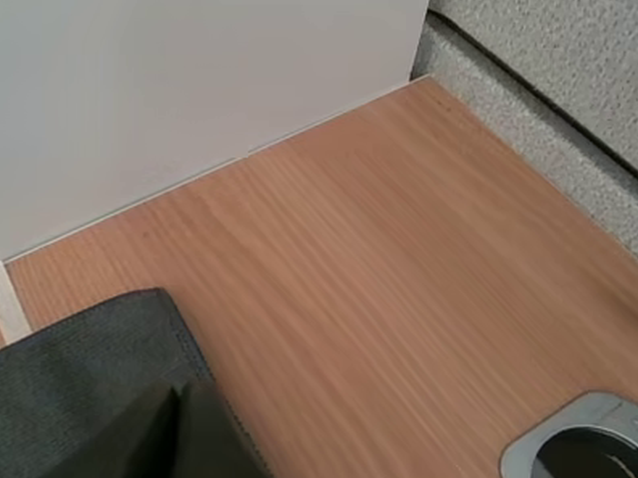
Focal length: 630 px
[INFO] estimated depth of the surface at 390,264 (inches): 12.0
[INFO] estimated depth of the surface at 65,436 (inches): 9.6
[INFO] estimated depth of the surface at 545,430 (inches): 10.3
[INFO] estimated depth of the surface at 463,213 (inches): 12.9
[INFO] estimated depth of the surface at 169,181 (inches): 12.4
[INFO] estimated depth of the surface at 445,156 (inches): 13.7
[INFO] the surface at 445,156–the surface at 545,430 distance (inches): 6.0
